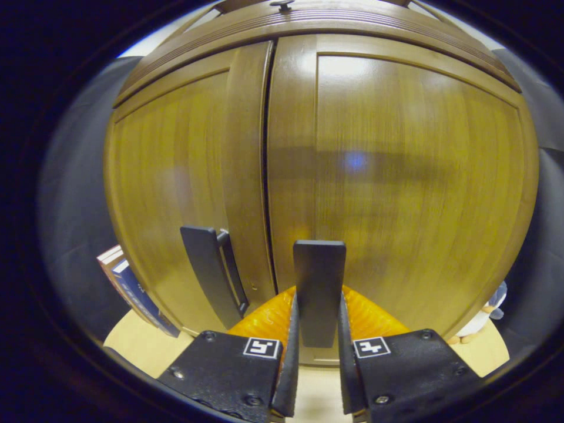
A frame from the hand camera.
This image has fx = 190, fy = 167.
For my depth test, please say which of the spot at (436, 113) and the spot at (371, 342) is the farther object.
The spot at (436, 113)
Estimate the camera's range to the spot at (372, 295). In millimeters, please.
Roughly 147 millimetres
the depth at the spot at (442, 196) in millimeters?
Roughly 105 millimetres
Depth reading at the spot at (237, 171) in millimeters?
Roughly 133 millimetres
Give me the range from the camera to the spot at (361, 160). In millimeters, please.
Roughly 113 millimetres
